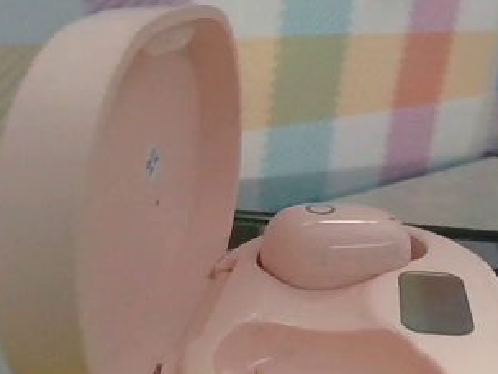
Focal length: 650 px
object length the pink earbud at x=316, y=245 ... 2 centimetres
